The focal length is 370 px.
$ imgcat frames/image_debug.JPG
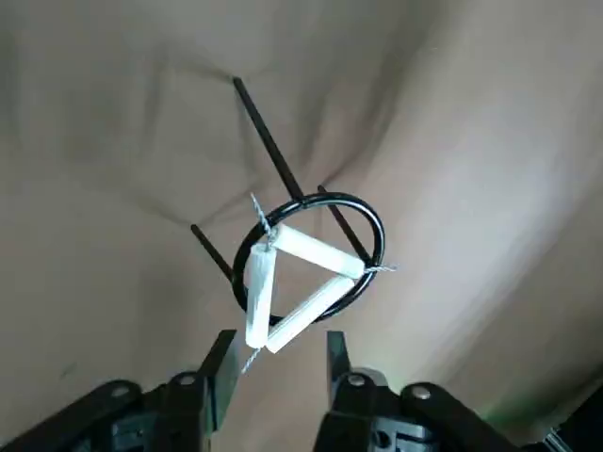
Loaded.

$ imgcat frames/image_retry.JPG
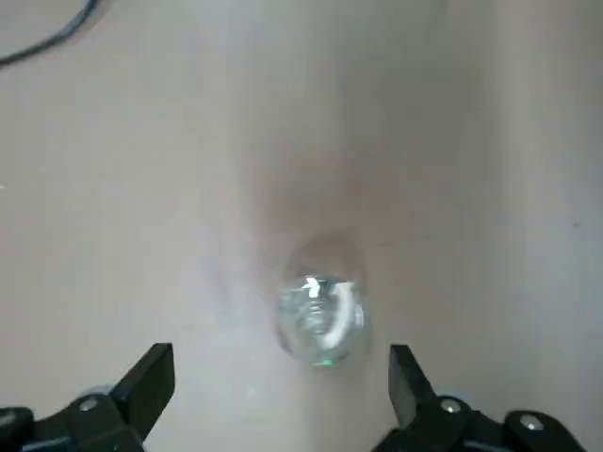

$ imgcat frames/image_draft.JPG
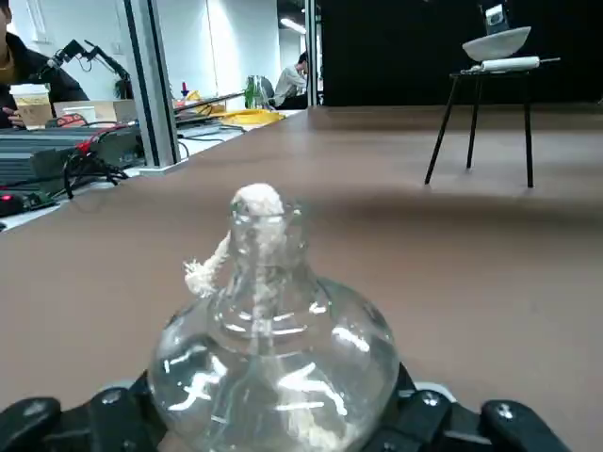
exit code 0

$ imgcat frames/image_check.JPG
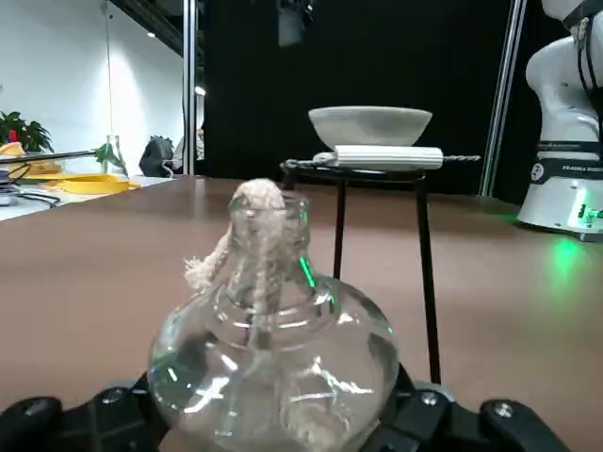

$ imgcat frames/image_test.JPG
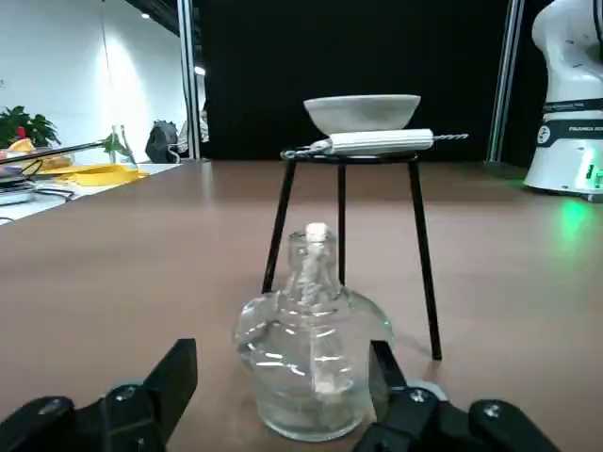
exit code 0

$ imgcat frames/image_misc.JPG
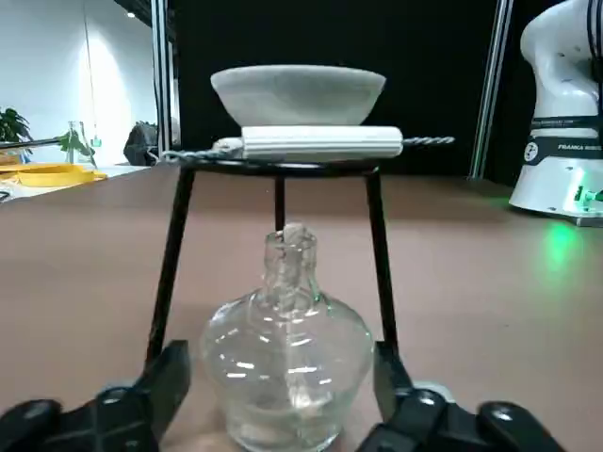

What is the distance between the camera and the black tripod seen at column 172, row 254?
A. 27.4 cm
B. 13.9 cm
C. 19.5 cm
B

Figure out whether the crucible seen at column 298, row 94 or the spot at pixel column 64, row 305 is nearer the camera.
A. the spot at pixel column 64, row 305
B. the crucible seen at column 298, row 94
B

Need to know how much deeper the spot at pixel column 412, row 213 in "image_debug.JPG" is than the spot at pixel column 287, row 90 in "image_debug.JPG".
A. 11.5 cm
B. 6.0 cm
A

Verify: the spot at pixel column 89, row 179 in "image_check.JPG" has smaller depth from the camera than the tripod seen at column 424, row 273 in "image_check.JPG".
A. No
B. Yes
A

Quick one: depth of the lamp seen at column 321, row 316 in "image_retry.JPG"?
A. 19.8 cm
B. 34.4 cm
B

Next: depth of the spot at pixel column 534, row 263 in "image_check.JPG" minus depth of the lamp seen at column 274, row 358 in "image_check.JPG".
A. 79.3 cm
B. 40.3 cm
B

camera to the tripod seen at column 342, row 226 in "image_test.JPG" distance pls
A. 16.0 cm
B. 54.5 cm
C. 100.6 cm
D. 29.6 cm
D

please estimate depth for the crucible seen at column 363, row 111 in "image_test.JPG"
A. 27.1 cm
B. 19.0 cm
B

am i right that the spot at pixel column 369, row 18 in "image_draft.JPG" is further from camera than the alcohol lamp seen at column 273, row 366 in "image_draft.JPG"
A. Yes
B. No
A

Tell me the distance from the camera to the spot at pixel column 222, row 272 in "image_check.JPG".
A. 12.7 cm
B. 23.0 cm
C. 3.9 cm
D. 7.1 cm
A

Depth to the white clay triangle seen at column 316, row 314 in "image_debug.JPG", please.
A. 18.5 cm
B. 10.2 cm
A

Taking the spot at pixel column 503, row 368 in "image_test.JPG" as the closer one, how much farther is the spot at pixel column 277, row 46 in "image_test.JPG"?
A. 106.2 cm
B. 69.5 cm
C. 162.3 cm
A

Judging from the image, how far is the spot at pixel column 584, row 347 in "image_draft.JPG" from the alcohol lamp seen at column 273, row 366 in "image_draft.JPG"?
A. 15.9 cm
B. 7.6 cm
A

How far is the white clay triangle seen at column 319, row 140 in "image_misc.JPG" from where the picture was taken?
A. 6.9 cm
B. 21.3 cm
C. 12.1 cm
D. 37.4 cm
C

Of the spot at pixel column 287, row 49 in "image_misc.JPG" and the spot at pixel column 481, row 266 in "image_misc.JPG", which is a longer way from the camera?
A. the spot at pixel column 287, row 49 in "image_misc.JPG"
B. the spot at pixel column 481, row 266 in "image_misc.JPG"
A

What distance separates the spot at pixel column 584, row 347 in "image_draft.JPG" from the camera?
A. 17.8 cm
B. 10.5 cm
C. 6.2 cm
A

